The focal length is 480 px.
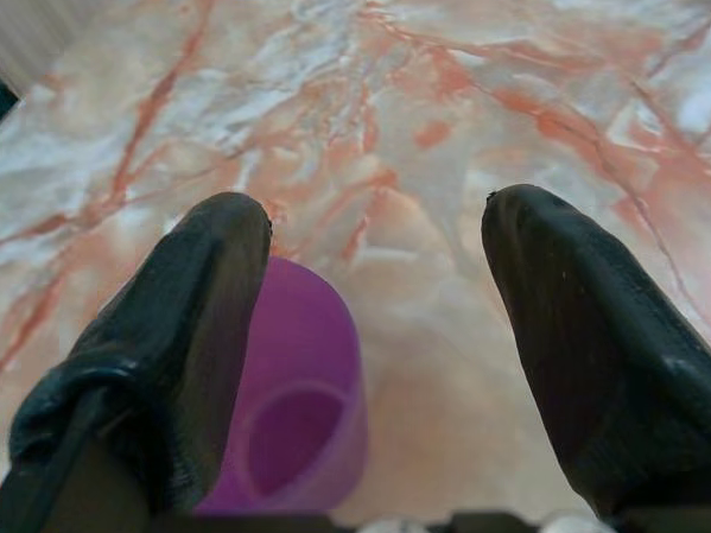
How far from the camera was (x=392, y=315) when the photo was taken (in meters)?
0.217

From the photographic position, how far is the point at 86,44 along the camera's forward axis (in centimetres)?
45.0

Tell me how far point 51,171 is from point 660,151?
39.0 cm

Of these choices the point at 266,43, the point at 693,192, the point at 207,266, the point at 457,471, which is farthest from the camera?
the point at 266,43

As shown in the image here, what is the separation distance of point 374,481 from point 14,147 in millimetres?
372

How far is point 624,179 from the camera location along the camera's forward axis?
0.796 feet

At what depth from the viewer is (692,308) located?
19.7 centimetres

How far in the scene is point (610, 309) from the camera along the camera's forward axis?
60 millimetres

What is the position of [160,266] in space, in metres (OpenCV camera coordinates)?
(-0.027, 0.000, 0.066)

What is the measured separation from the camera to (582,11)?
1.114 ft

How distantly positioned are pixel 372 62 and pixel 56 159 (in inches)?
9.49

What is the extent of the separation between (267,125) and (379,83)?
8.2 cm

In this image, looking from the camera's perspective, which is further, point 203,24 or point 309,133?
point 203,24

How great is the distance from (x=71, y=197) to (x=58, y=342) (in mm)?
116

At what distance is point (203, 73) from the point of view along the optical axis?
38.0 centimetres

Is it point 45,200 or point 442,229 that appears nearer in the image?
point 442,229

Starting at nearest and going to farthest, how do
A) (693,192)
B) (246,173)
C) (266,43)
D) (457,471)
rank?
(457,471), (693,192), (246,173), (266,43)

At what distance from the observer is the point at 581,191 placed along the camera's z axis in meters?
0.243

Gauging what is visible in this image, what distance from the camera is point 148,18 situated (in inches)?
18.14

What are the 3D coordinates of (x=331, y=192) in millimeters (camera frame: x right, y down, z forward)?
(-14, -42, 274)

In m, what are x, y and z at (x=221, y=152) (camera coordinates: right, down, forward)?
(-0.090, -0.076, 0.317)

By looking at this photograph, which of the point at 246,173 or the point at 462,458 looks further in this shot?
the point at 246,173

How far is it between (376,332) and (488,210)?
0.119 meters
